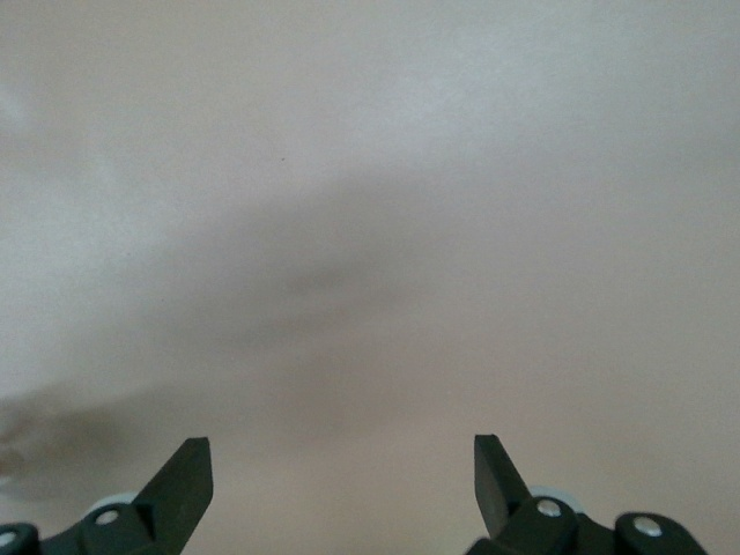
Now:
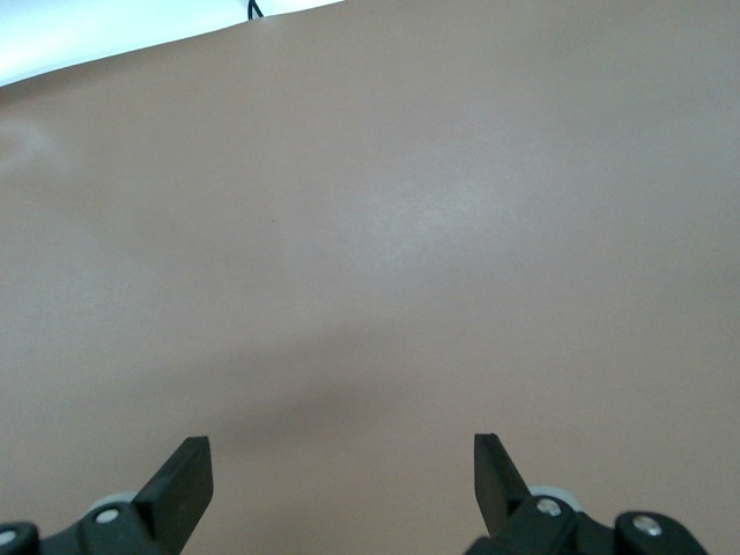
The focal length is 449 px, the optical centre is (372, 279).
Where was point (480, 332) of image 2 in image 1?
[549, 275]
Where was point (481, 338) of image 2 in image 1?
[550, 282]
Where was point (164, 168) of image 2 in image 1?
[140, 106]
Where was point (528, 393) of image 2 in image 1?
[606, 340]
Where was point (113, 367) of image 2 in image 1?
[135, 344]
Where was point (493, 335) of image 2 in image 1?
[565, 278]
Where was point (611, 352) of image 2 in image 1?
[711, 286]
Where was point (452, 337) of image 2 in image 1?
[515, 283]
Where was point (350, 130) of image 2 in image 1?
[372, 26]
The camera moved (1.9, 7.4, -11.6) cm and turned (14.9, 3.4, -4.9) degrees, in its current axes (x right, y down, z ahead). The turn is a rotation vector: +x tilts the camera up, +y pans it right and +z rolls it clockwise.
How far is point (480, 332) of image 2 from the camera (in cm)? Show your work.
Match in image 1: (549, 275)
Lens distortion: small
Corrected for the turn = (549, 275) rotated by (-14.9, -3.4, 4.9) degrees = (519, 407)
Parallax in y = 407 - 332 = 75 px
Pixels from centre = 407 - 279 = 128 px
Depth = (focal length * move down - pixels from centre * move ahead) / parallax = (449 * 7.4 - 128 * (-11.6)) / 75 = (3322.6 - (-1484.8)) / 75 = 4807.4 / 75 = 64.1 cm
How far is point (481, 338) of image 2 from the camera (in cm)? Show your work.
Match in image 1: (550, 282)
Lens distortion: small
Corrected for the turn = (550, 282) rotated by (-14.9, -3.4, 4.9) degrees = (520, 415)
Parallax in y = 415 - 338 = 77 px
Pixels from centre = 415 - 279 = 136 px
Depth = (focal length * move down - pixels from centre * move ahead) / parallax = (449 * 7.4 - 136 * (-11.6)) / 77 = (3322.6 - (-1577.6)) / 77 = 4900.2 / 77 = 63.6 cm
